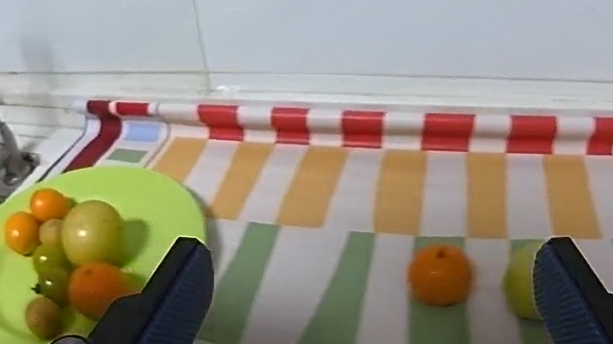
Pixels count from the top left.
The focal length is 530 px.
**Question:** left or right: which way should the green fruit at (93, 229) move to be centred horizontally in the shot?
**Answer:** Right.

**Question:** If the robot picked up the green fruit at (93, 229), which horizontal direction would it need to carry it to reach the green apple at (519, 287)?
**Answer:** Right.

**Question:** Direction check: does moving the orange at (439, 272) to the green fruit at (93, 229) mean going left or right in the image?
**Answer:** Left.

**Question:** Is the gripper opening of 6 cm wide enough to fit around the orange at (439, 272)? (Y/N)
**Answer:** Y.

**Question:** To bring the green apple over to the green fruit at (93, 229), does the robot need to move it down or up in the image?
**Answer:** Up.

